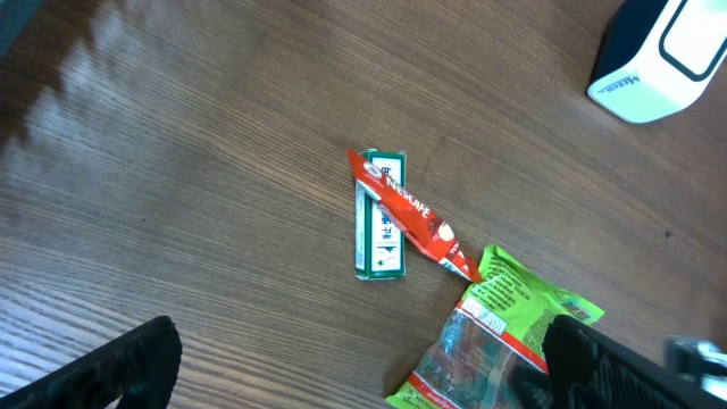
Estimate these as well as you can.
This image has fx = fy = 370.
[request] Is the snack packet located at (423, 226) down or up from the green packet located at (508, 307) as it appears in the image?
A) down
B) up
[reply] B
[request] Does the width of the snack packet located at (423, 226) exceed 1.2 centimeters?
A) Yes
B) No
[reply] A
